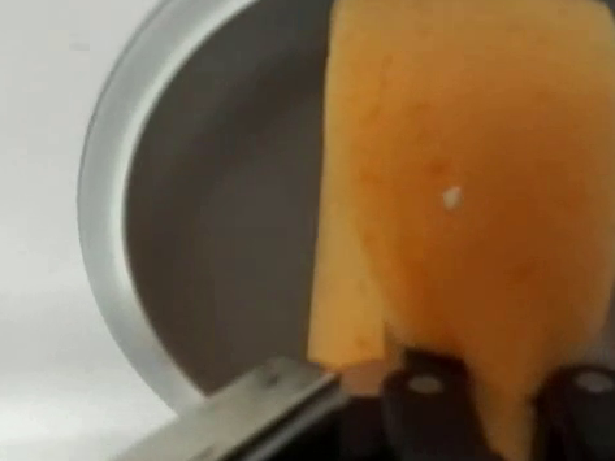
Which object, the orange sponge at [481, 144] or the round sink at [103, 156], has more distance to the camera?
The round sink
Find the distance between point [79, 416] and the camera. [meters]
0.253 meters
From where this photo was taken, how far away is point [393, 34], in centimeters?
14.9 centimeters
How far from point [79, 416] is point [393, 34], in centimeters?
15.1 centimeters
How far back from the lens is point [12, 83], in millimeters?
205 millimeters
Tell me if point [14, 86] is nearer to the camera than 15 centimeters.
No
